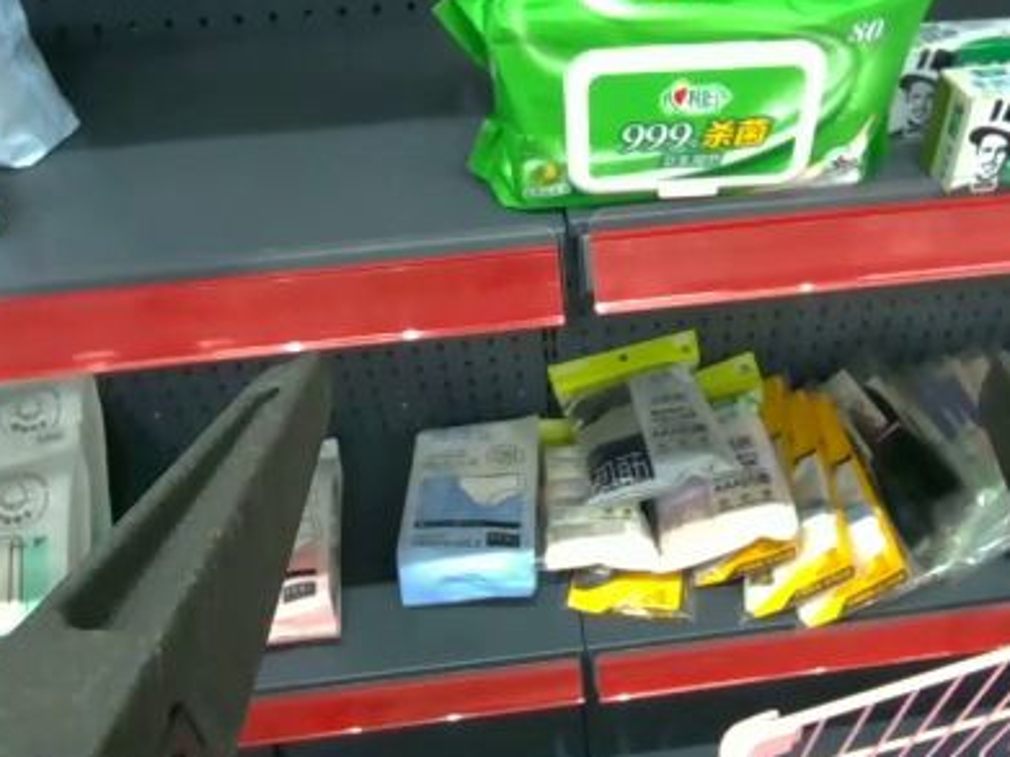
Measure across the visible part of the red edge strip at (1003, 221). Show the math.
Physical size ≈ 4.0 cm
Edge pixels: (1001, 194), (1008, 271)
Apparent size = sqrt((1008 - 1001)^2 + (271 - 194)^2) = 77 px
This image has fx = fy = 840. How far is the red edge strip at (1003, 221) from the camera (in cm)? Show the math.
Depth = focal length * physical size / apparent size = 840 * 4.0 / 77 = 43.6 cm
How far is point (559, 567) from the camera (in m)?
0.72
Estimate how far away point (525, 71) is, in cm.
35.9
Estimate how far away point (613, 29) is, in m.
0.35
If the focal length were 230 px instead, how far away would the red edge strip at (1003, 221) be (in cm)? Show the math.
Depth = focal length * physical size / apparent size = 230 * 4.0 / 77 = 11.9 cm
